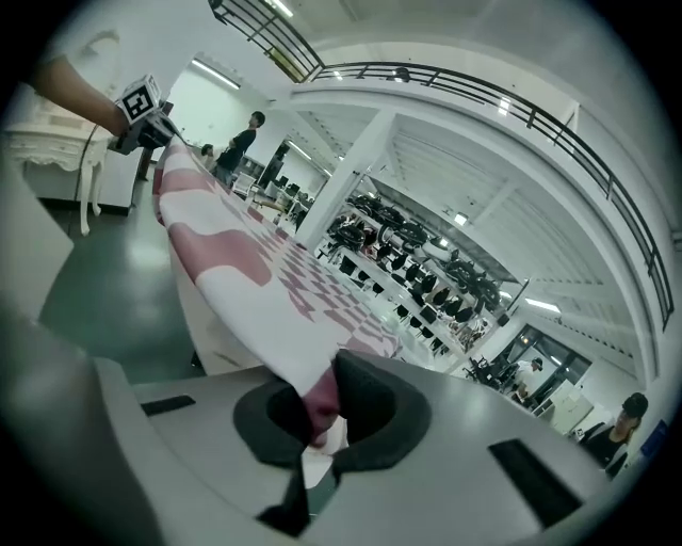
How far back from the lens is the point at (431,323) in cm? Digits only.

126

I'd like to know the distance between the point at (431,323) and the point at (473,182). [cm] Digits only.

215

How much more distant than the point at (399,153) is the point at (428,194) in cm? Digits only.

68

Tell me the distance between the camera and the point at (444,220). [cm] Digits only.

129

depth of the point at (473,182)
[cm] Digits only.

180

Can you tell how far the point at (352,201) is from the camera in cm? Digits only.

164

